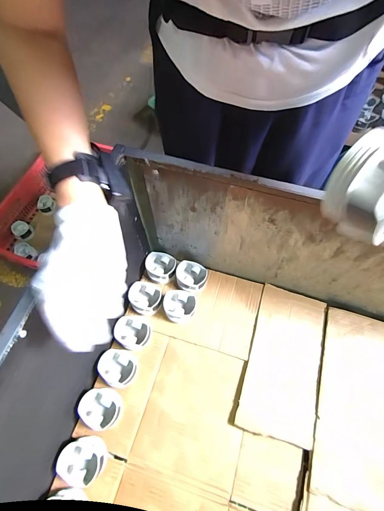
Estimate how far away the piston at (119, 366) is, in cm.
60.4
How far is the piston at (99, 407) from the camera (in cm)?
56.8
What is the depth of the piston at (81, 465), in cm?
52.9
